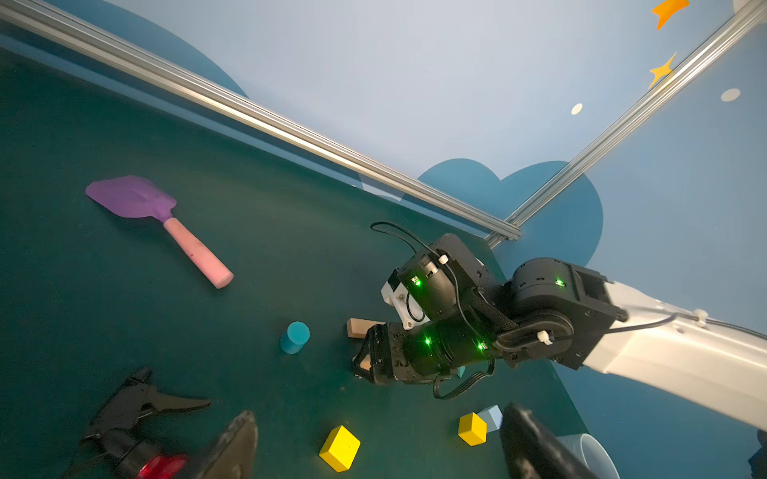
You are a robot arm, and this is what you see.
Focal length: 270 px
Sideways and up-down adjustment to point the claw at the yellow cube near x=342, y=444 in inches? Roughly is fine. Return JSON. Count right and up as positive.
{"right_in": -1, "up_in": -8}

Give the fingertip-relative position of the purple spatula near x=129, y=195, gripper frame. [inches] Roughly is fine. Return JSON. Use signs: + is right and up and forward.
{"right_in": -12, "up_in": 1, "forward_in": 11}

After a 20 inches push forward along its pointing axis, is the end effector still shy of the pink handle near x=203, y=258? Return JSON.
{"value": false}

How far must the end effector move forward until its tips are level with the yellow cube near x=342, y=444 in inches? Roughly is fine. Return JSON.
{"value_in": 5}

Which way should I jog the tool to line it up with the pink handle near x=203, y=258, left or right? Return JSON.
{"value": "left"}

